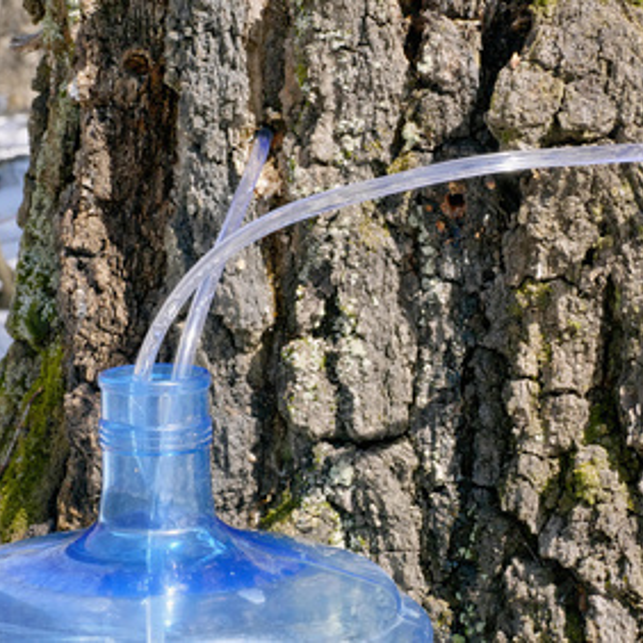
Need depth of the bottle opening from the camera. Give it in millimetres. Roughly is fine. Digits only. 763
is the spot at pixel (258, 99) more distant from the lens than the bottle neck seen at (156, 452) yes
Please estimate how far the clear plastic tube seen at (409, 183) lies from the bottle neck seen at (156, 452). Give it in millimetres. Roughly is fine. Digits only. 202
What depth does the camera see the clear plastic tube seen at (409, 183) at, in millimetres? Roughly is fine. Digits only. 829
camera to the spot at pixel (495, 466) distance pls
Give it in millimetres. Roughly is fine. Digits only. 932
